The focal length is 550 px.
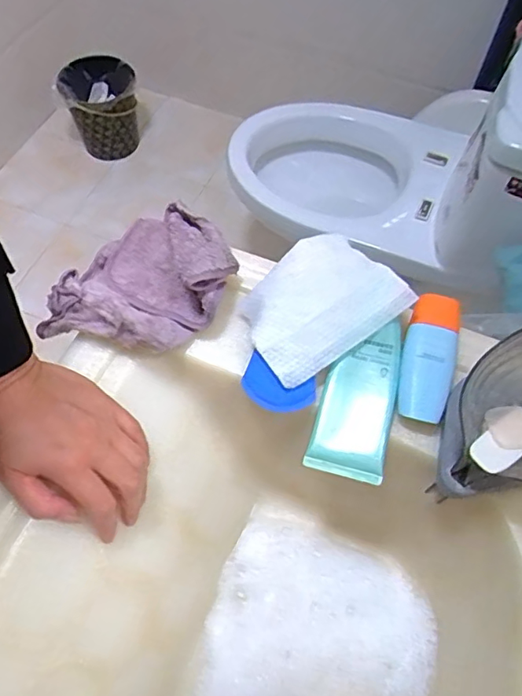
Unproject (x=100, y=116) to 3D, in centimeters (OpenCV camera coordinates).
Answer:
(-45.7, -65.8, 155.8)

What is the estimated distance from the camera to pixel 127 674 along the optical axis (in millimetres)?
432

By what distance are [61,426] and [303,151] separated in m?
1.121

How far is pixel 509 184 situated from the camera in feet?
2.760

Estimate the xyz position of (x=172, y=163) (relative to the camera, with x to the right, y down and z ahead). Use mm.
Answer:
(-280, -586, 1734)

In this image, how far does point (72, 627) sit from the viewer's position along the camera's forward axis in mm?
406

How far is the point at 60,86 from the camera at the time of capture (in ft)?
5.148

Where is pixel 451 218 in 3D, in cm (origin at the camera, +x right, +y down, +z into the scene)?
(36.3, -24.6, 104.4)

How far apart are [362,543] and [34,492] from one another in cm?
30.0

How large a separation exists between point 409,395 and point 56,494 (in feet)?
0.897

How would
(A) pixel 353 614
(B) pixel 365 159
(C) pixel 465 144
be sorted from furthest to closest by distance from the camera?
(B) pixel 365 159 → (C) pixel 465 144 → (A) pixel 353 614

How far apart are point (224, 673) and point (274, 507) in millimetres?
146

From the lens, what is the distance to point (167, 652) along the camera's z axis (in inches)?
17.95

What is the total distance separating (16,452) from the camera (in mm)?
377

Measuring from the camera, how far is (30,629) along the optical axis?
38.7 cm

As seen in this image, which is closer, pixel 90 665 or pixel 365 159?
pixel 90 665

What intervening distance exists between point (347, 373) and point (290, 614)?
0.228m

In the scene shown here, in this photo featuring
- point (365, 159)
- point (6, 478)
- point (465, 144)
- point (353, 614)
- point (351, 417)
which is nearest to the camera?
point (6, 478)

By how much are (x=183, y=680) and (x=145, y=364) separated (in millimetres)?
267

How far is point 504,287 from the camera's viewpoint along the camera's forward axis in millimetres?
789

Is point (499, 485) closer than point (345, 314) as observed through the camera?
Yes

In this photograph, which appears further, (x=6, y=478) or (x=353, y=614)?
(x=353, y=614)

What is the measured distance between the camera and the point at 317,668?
470 mm
